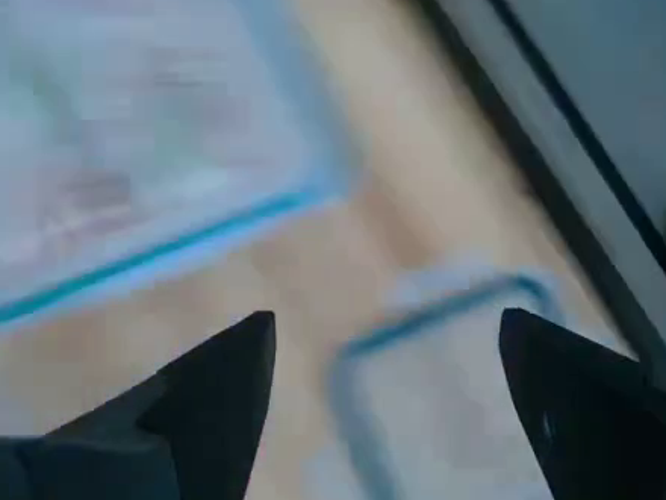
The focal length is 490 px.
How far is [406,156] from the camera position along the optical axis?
335 millimetres

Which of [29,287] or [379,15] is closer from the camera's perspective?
[29,287]

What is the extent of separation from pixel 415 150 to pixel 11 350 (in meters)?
0.261

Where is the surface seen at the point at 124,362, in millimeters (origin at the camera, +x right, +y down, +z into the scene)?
(-104, 57, 249)

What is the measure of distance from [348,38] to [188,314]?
8.57 inches

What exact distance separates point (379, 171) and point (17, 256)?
0.210 m

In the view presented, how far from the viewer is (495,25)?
15.52 inches

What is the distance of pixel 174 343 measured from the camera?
0.258 meters

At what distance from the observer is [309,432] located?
0.270 meters

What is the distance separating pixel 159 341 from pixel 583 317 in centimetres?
28.7

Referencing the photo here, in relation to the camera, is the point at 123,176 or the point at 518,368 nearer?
the point at 518,368

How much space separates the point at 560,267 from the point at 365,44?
0.214 m

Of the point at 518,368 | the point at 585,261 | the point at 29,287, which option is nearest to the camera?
the point at 518,368

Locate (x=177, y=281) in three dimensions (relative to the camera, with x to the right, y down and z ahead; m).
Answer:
(-0.083, 0.017, 0.267)

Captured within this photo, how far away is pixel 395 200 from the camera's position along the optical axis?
0.324 m

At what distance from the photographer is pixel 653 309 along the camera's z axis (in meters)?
0.377

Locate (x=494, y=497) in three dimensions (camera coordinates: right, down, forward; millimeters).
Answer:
(98, 150, 295)

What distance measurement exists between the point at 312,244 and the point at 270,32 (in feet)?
0.475

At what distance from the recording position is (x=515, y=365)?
98mm

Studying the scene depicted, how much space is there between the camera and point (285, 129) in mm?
310

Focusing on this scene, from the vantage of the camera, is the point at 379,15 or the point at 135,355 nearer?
the point at 135,355

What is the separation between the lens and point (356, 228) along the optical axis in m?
0.310

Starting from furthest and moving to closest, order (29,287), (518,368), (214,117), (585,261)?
(585,261) → (214,117) → (29,287) → (518,368)
